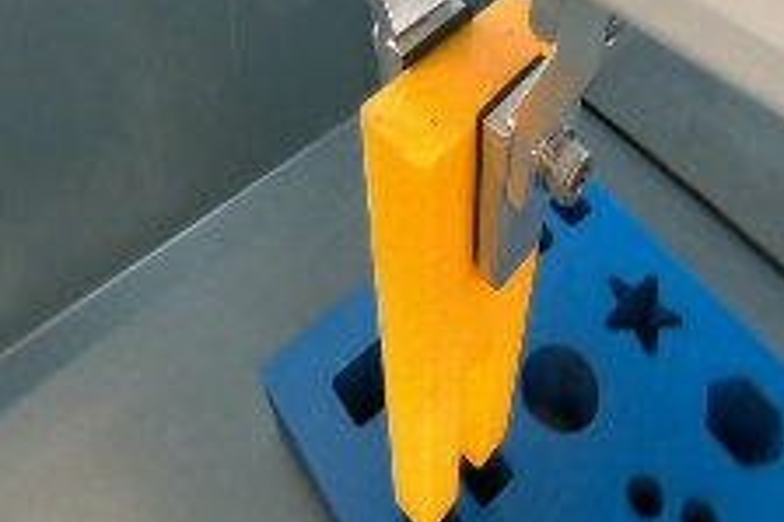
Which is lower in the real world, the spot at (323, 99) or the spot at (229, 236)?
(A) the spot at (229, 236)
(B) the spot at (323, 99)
A
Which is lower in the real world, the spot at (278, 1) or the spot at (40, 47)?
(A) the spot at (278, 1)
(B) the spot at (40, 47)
A
